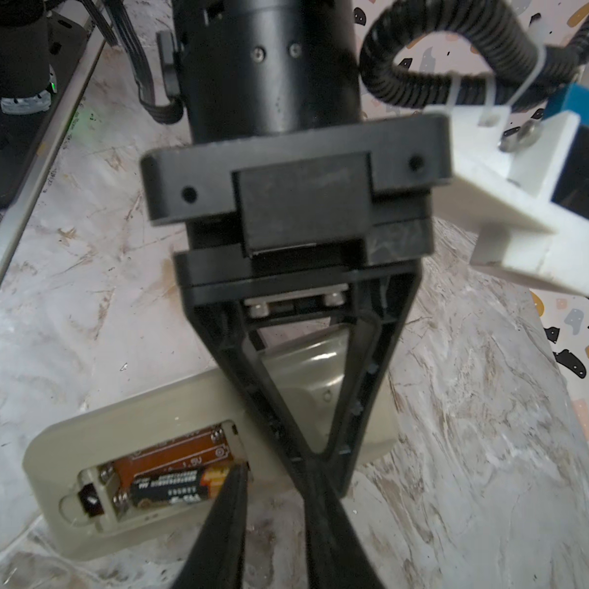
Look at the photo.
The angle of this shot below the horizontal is 49°.
